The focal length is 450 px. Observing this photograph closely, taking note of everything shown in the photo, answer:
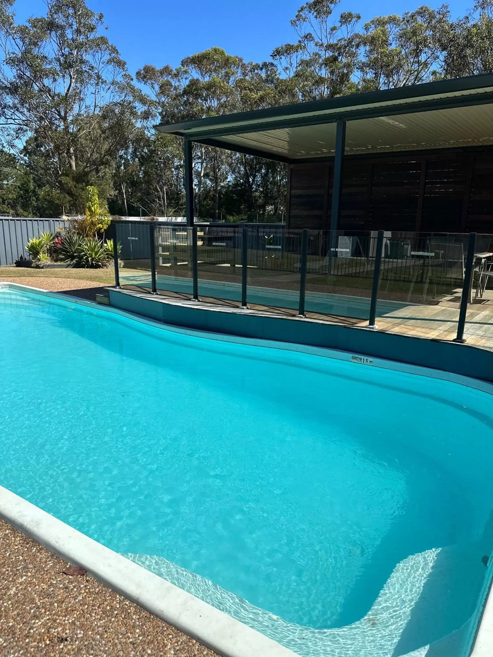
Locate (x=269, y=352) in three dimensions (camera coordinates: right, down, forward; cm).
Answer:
(40, 41, 789)

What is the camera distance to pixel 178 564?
331 centimetres

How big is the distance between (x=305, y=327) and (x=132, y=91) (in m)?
33.0

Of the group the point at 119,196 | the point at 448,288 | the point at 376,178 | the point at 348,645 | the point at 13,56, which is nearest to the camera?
the point at 348,645

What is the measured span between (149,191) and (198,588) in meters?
44.1

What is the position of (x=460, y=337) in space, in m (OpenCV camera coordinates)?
(2.98, 0.12, 6.30)

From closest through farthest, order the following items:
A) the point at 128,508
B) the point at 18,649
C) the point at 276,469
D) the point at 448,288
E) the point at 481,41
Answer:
the point at 18,649, the point at 128,508, the point at 276,469, the point at 448,288, the point at 481,41

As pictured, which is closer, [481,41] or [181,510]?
[181,510]

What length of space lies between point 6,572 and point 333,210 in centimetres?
969

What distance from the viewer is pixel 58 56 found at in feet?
102

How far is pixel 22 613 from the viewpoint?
219 centimetres

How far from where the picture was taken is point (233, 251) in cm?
852

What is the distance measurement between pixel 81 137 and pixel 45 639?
119 feet

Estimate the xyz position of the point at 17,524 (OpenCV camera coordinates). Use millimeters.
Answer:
(-1431, 1226, 2840)

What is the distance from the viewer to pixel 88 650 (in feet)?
6.57

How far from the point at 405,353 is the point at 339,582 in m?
4.14

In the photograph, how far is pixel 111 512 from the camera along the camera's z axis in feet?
12.6

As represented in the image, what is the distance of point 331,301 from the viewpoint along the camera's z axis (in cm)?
763

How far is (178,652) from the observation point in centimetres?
201

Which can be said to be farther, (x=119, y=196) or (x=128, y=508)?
(x=119, y=196)

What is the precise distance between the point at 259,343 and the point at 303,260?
1658 mm

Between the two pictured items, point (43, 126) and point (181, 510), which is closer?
point (181, 510)

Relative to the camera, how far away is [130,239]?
10.5 m
